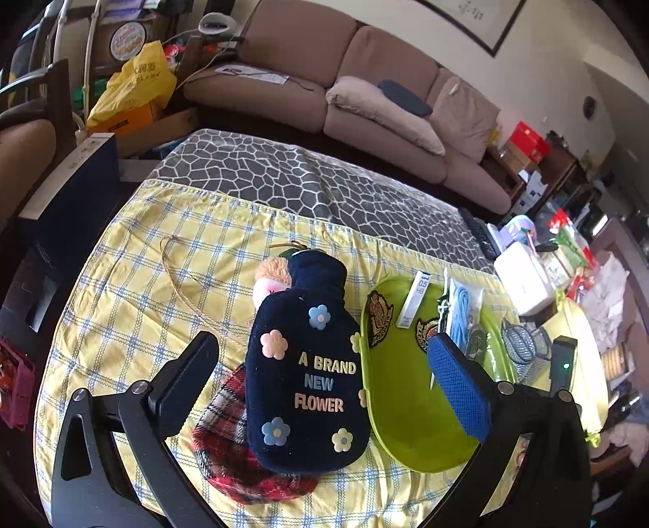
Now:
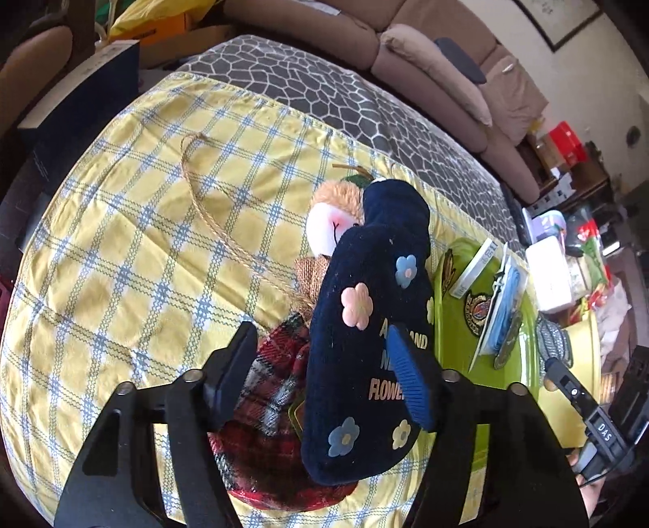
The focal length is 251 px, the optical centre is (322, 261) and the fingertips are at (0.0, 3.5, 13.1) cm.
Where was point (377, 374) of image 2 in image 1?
[302, 390]
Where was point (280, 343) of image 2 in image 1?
[240, 378]
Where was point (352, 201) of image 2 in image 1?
[283, 272]
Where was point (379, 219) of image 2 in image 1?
[297, 283]
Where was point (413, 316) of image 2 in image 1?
[335, 348]
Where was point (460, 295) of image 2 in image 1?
[408, 325]
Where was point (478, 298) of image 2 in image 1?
[430, 323]
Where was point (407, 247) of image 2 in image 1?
[318, 299]
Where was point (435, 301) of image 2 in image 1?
[360, 334]
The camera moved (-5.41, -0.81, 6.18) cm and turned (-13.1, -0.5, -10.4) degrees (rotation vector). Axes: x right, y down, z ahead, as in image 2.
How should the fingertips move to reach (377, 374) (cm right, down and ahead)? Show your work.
Same point in image 1: (302, 390)
Lens distortion: too large to triangulate
Depth ≈ 11.6 cm
Right of the camera ≈ 2.8 cm
Down from the camera ≈ 5.7 cm
Offset = (right, down, depth) - fingertips = (2.8, 5.7, 11.6) - (0.0, 3.5, 13.1) = (2.8, 2.2, -1.5) cm
Is that point where the fingertips would close? maybe
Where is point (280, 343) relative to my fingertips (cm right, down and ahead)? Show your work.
Same point in image 1: (240, 378)
Lens distortion: too large to triangulate
Depth ≈ 13.7 cm
Right of the camera ≈ -2.4 cm
Down from the camera ≈ 4.7 cm
Offset = (right, down, depth) - fingertips = (-2.4, 4.7, 13.7) - (0.0, 3.5, 13.1) = (-2.4, 1.2, 0.6) cm
Is that point where the fingertips would close? maybe
